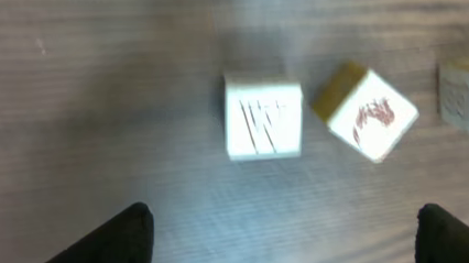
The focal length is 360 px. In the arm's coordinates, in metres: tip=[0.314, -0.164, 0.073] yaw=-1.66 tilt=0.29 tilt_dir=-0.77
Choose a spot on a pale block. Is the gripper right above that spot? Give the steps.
Pale block: pixel (262, 100)
Going straight down, the gripper lands at: (253, 150)
Offset right in the image: about 0.003 m
Offset up in the image: about 0.021 m
Image right, in the arm's axes = (cos(yaw), sin(yaw)) = (cos(-1.66), sin(-1.66)) = (-0.089, -0.996)
Image up, in the arm's axes = (-sin(yaw), cos(yaw)) = (0.996, -0.089)
Move = offset right * image right + offset up * image up = 0.003 * (-0.089, -0.996) + 0.021 * (0.996, -0.089) = (0.021, -0.005) m
New position = tip + move = (0.314, -0.164) + (0.021, -0.005) = (0.335, -0.169) m
Distance to move = sqrt(0.021^2 + (-0.005)^2) = 0.022 m
Lined up (within 0.02 m)? 0.022 >= 0.02, so no
